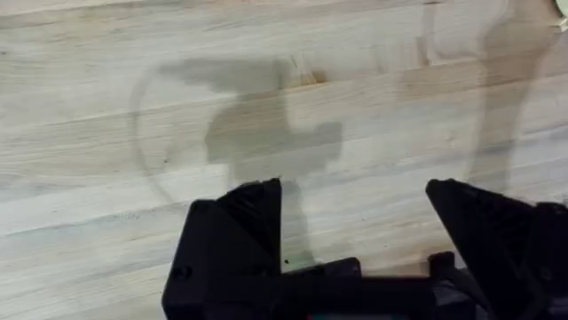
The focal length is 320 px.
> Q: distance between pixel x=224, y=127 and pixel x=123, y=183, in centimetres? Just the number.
16.4
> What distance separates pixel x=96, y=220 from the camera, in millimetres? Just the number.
464
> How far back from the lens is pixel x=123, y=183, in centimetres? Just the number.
45.9
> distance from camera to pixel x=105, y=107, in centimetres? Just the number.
43.7
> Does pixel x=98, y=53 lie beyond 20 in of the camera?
Nope
